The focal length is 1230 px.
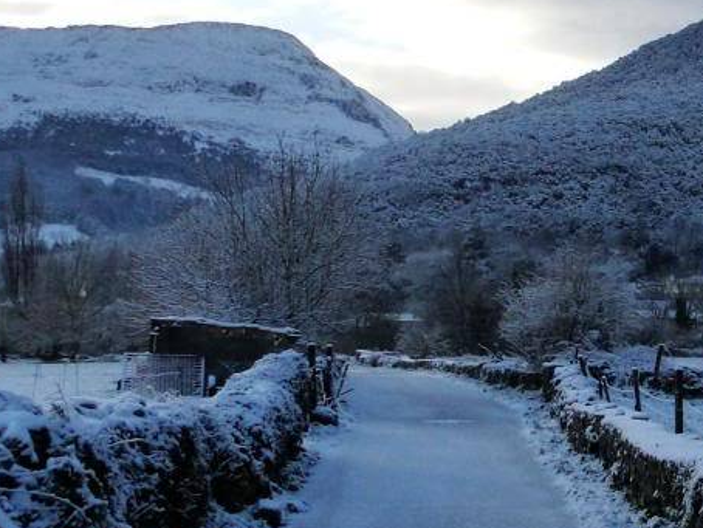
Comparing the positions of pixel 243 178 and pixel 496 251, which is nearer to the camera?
pixel 243 178

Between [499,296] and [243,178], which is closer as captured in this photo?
[243,178]

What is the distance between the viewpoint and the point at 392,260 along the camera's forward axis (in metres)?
78.1

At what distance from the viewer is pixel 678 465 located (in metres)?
12.3

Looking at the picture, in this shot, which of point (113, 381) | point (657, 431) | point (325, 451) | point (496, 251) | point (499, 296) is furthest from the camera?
point (496, 251)

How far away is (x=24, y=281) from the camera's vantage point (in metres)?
65.9

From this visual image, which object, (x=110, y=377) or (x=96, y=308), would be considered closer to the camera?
(x=110, y=377)

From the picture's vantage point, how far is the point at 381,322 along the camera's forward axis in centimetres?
7979

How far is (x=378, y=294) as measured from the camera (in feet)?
248

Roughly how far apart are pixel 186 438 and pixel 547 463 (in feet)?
30.7

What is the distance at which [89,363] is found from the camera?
5158cm

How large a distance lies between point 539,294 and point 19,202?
33.7 meters

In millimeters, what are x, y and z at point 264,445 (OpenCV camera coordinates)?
(-1010, 2092, 14424)

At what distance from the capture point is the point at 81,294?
202ft

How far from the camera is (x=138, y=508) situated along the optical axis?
9.71 m

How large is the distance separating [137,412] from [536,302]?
35417 millimetres

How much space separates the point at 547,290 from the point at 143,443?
35806mm

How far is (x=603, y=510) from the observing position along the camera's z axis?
46.5 ft

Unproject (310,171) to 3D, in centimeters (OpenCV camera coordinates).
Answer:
(-141, -320, 4237)

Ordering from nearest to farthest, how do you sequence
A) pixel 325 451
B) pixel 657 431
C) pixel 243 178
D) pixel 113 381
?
pixel 657 431 < pixel 325 451 < pixel 113 381 < pixel 243 178

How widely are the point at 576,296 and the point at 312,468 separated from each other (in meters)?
27.9

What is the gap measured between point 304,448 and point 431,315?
50.0 metres

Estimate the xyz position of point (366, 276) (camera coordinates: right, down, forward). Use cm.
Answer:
(50, 41, 4133)
